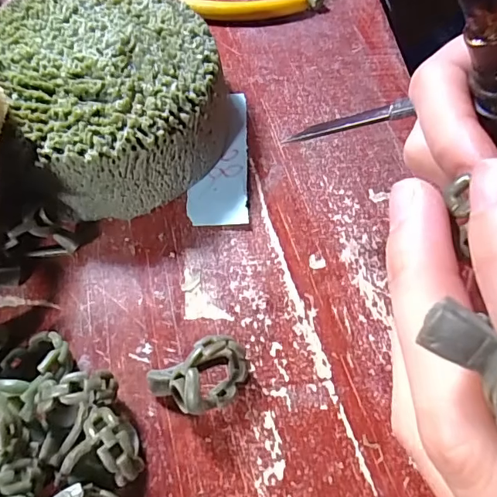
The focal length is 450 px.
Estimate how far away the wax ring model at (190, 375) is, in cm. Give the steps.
Edge pixels: (157, 398), (240, 345)
True span ≈ 3.3 cm
Apparent span = √((240 − 157)² + (398 − 345)²) = 98 px
Depth = focal length × true span / apparent span = 450 × 3.3 / 98 = 15.2 cm
